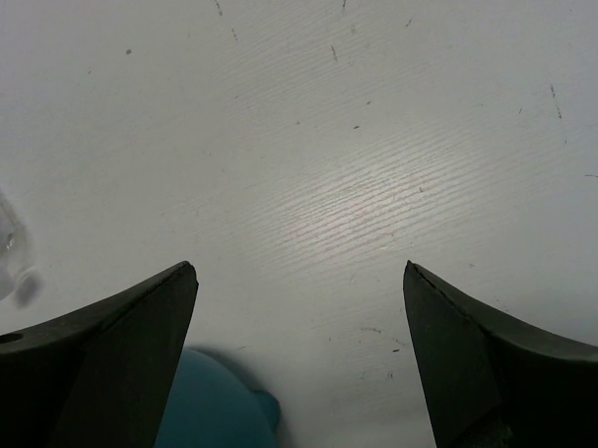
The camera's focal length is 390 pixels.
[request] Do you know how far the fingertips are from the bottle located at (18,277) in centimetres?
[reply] 43.4 cm
